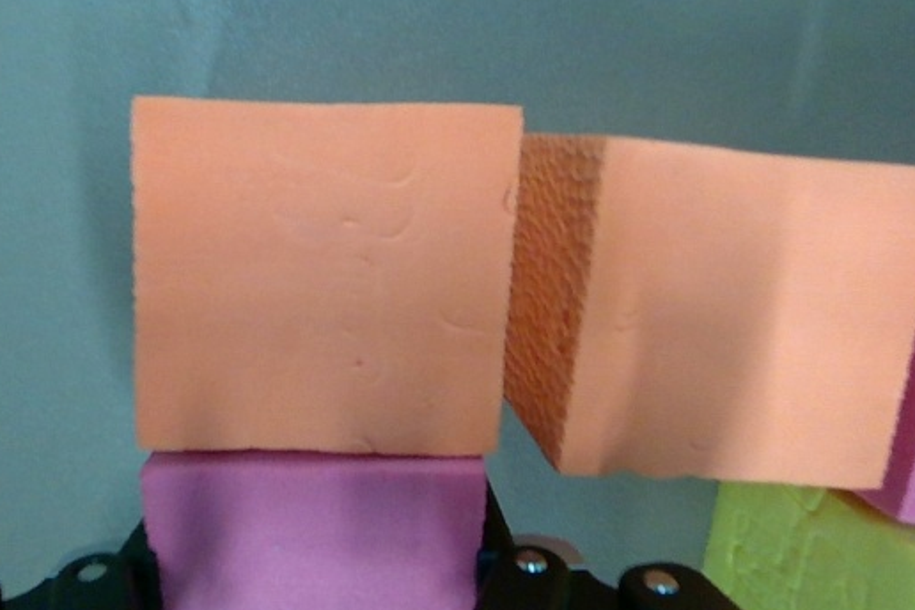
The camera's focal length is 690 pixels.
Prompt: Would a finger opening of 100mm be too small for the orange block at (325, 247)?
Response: no

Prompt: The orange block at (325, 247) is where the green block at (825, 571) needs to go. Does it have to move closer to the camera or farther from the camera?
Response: closer

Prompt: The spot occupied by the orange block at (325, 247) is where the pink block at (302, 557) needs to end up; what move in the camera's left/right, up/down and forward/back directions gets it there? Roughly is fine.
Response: right: 5mm, then up: 51mm, then back: 11mm

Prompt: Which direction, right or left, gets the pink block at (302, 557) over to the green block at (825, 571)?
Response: right

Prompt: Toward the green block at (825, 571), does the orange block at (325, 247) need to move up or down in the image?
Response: down

